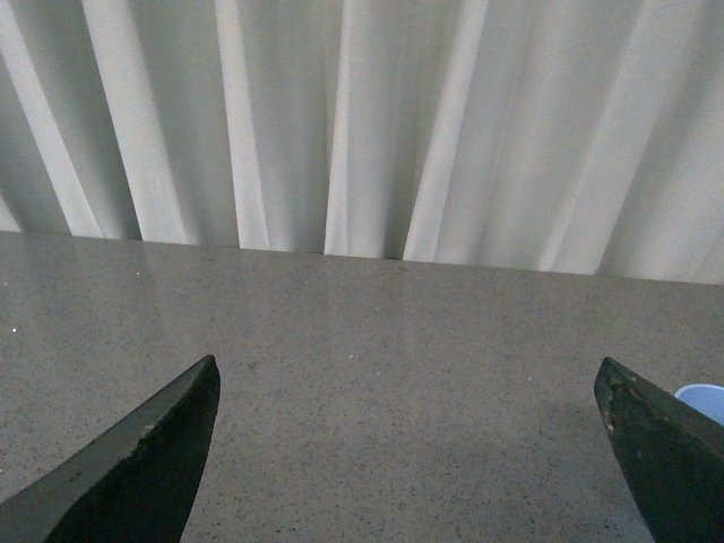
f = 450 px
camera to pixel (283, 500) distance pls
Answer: That's 34.7 centimetres.
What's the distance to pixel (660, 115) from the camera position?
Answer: 52.9 centimetres, roughly.
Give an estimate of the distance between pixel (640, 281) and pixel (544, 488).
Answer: 41.4 centimetres
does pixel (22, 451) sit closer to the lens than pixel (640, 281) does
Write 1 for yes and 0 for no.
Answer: 1
